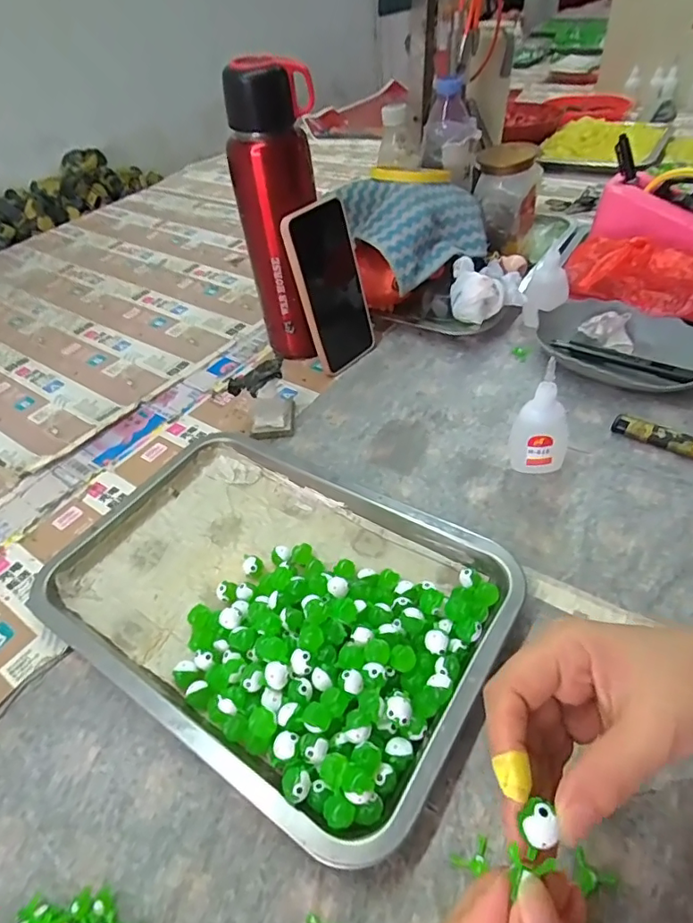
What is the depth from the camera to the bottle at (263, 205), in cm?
52.8
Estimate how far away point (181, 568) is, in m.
0.351
